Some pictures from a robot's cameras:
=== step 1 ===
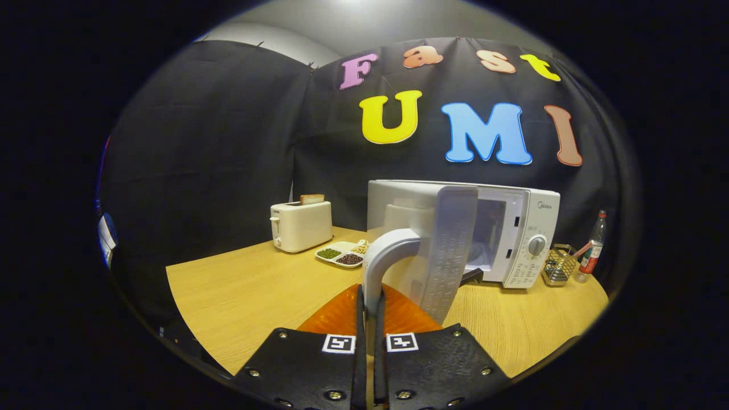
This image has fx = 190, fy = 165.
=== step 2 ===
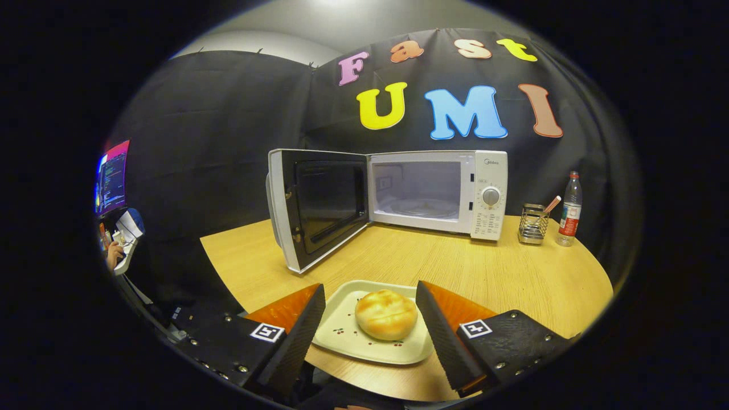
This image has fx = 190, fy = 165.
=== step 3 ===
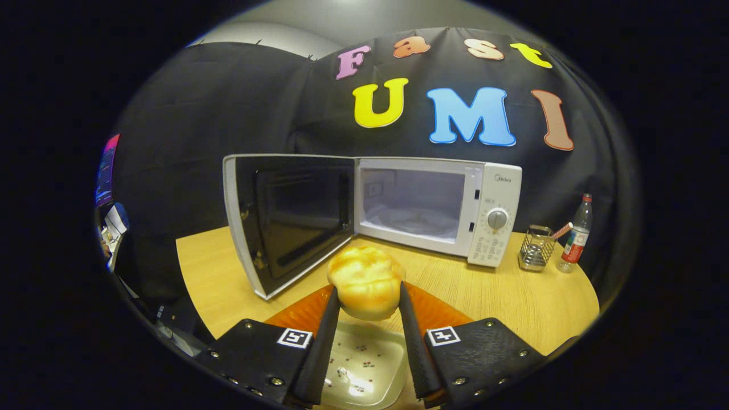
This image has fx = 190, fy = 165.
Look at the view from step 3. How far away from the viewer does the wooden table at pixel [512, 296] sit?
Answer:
Seen from the camera, the wooden table at pixel [512, 296] lies at a depth of 0.232m.
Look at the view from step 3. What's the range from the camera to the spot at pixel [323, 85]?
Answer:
From the lens, the spot at pixel [323, 85] is about 0.857m away.
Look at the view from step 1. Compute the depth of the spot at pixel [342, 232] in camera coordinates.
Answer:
From where the picture was taken, the spot at pixel [342, 232] is about 0.809m away.
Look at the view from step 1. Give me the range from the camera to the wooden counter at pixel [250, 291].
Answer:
The camera sees the wooden counter at pixel [250, 291] at a depth of 0.317m.
